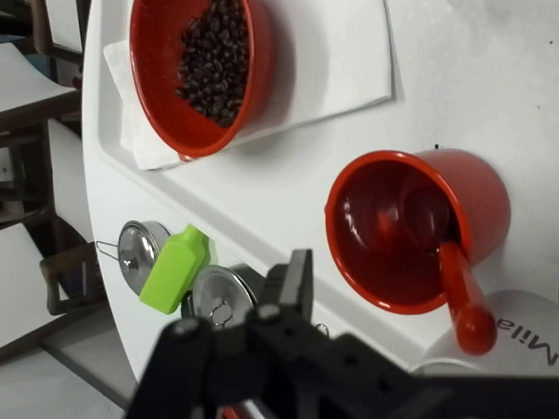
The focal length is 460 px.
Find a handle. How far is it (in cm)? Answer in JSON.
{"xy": [471, 317], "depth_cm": 14.8}
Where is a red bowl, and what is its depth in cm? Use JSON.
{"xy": [163, 10], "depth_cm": 39.4}
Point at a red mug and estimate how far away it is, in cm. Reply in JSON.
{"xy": [416, 205], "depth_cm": 30.3}
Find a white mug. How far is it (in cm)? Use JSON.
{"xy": [541, 348], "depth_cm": 23.6}
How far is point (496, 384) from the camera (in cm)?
9.4
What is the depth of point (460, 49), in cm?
28.2
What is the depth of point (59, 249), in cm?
163.0
